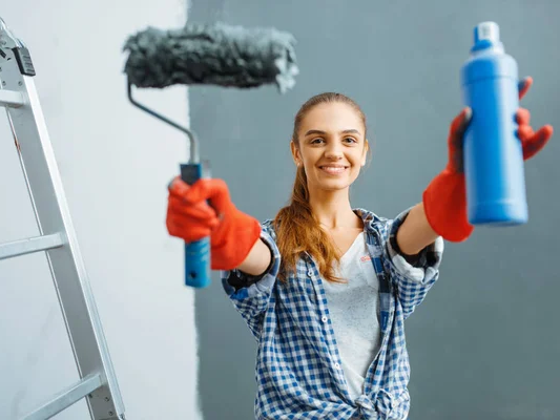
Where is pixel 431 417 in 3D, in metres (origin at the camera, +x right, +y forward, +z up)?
(0.48, 1.92, -0.66)

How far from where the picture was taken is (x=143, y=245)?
6.07 feet

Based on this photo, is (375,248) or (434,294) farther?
(434,294)

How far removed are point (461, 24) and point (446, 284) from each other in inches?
31.9

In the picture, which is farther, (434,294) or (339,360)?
(434,294)

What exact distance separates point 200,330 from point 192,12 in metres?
1.01

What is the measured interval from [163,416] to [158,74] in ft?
4.41

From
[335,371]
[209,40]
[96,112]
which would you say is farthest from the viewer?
[96,112]

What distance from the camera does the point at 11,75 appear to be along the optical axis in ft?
4.22

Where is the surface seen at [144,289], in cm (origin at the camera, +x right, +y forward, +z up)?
(-41, 185, -24)

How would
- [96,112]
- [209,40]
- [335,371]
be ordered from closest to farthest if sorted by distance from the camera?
1. [209,40]
2. [335,371]
3. [96,112]

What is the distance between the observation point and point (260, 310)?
1211 mm

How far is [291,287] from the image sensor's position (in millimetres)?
1242

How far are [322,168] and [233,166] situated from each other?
689mm

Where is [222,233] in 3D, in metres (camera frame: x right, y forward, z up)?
(-0.09, 0.95, -0.04)

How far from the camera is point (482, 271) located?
1891mm

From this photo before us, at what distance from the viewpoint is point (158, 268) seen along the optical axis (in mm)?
1864

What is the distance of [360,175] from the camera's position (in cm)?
191

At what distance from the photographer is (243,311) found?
47.9 inches

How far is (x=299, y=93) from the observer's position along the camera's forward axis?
193 centimetres

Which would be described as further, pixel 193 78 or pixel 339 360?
pixel 339 360

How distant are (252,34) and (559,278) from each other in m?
1.43

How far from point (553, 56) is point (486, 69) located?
3.77 feet
